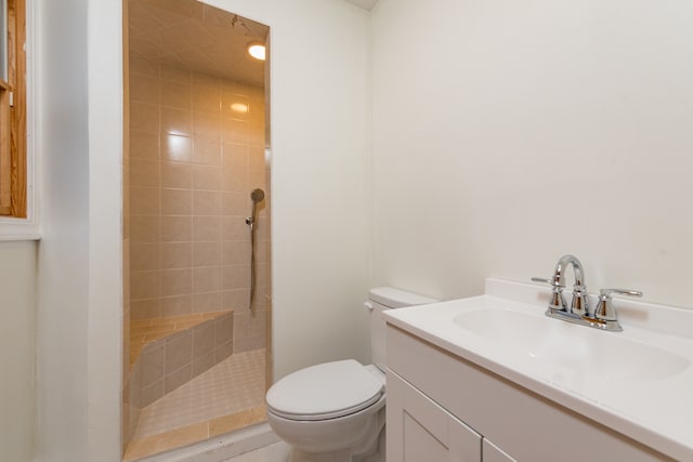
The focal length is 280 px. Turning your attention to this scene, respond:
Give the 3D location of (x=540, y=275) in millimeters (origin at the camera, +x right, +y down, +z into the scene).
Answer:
(597, 136, 862)

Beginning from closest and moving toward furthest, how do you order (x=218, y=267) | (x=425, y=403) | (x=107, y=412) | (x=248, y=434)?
(x=425, y=403) → (x=107, y=412) → (x=248, y=434) → (x=218, y=267)

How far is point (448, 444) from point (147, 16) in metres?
2.30

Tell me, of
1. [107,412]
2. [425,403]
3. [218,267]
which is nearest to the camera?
[425,403]

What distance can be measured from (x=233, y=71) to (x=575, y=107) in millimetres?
2188

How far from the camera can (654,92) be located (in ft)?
2.16

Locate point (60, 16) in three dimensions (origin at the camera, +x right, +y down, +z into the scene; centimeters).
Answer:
(-116, -87, 113)

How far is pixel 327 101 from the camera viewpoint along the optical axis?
5.14 feet

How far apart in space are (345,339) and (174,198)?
1.61 m

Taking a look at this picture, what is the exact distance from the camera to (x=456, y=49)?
113 cm

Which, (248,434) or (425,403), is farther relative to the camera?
(248,434)

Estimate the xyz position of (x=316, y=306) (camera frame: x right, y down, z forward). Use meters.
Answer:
(-0.16, 0.41, 1.51)

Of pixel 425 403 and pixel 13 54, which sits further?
pixel 13 54

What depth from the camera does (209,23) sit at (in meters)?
1.41

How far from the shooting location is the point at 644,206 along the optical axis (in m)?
0.67

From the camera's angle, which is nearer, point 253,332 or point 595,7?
point 595,7

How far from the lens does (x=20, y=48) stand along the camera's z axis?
1121 mm

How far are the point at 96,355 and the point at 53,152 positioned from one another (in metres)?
0.85

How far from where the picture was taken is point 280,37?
1.43 meters

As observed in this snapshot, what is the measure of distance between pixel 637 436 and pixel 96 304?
4.86ft

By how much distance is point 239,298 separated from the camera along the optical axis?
2.29m

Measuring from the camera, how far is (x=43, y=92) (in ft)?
3.86

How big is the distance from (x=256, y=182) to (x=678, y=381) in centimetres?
240
